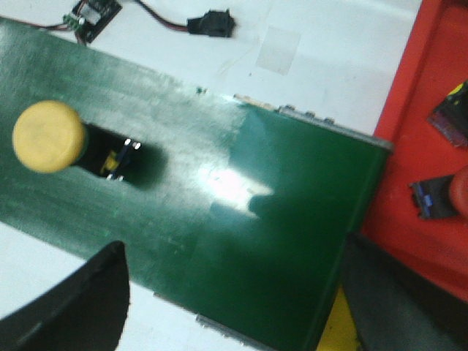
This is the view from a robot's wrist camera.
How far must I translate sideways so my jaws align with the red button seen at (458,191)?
right by 13.3 cm
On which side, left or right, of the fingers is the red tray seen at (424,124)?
right
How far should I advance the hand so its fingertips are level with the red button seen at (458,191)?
10.3 cm
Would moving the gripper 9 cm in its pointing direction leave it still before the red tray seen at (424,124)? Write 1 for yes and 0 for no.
1
